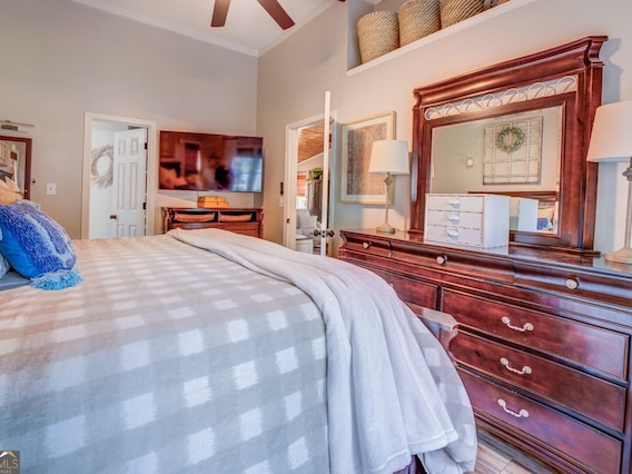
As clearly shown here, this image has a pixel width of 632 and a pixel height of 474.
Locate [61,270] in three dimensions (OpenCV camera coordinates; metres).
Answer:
(-0.85, 0.11, 1.10)

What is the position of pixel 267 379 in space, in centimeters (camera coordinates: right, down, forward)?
(-13, 37, 87)

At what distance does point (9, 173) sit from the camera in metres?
3.10

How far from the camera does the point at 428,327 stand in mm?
1267

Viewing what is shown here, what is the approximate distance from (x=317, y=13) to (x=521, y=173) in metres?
2.71

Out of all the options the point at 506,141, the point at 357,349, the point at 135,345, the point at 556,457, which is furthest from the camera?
the point at 506,141

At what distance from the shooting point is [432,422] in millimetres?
1044

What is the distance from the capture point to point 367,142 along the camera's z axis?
2.98 meters

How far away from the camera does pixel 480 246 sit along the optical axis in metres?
1.73

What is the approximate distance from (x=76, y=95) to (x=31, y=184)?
1.01 m

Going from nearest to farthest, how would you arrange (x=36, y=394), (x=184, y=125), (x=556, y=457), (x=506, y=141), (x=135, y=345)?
(x=36, y=394) < (x=135, y=345) < (x=556, y=457) < (x=506, y=141) < (x=184, y=125)

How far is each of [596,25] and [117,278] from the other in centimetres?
247

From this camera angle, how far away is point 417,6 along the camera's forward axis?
2.54 m

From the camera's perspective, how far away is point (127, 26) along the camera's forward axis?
3629 millimetres

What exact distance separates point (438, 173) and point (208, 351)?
2057 millimetres

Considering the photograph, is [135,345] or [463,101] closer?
[135,345]

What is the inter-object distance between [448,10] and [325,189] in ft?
4.90

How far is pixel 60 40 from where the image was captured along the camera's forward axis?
3.31 m

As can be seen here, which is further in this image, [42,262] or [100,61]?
[100,61]

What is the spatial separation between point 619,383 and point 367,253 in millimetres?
1360

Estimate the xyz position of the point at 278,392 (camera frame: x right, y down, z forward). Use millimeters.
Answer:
(-100, 410, 888)

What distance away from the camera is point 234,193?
4472 mm
